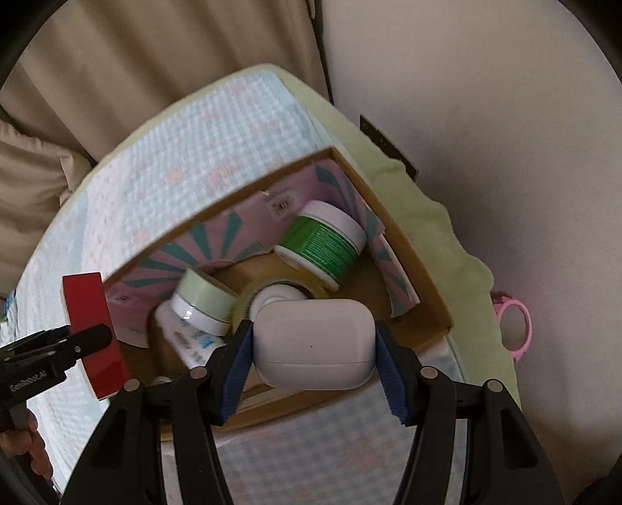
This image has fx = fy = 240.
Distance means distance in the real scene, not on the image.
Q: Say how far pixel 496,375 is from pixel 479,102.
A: roughly 0.364 m
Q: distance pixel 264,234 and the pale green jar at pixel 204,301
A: roughly 0.088 m
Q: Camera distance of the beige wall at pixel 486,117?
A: roughly 0.219 m
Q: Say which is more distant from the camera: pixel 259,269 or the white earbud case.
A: pixel 259,269
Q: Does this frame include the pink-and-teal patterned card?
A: yes
